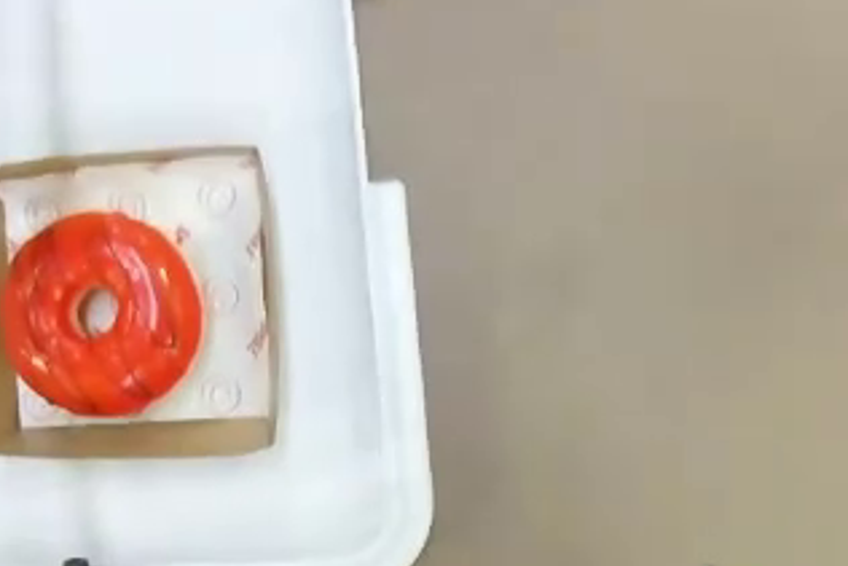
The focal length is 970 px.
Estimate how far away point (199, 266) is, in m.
0.437
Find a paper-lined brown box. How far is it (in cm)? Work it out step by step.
Location: (197, 197)
Endpoints: (112, 157), (126, 458)
Size in pixels = sqrt((126 - 112)^2 + (458 - 157)^2) = 301 px
Physical size ≈ 13.5 cm
Depth = focal length * physical size / size in pixels = 970 * 13.5 / 301 = 43.5 cm
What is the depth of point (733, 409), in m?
0.420
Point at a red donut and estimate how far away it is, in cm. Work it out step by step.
Location: (108, 371)
Endpoints: (101, 213), (101, 414)
Size in pixels = 414 - 213 = 201 px
Physical size ≈ 8.7 cm
Depth = focal length * physical size / size in pixels = 970 * 8.7 / 201 = 42.0 cm
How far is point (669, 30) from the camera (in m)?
0.420
